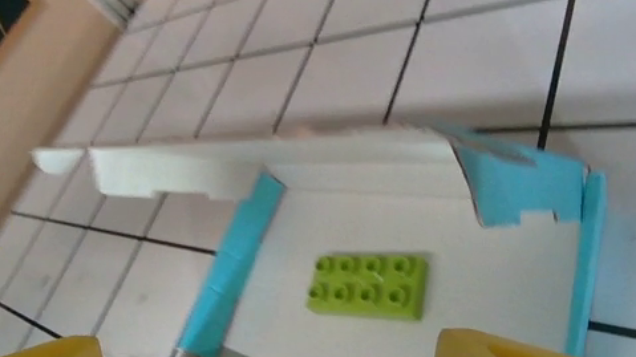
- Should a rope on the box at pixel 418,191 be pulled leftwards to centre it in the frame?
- yes
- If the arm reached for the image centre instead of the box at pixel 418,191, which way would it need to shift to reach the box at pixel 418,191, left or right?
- right
